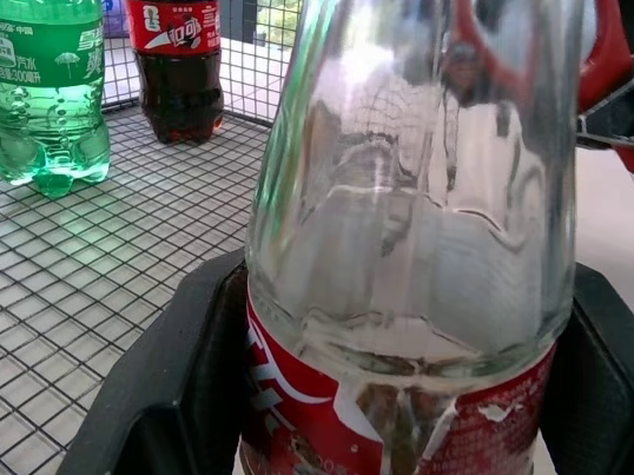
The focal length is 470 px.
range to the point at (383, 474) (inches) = 2.4
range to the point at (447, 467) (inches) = 2.4
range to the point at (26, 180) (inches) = 10.6
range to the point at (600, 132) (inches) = 4.2
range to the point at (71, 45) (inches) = 9.1
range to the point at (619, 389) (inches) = 2.3
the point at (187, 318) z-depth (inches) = 2.7
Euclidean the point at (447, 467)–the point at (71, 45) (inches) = 9.9
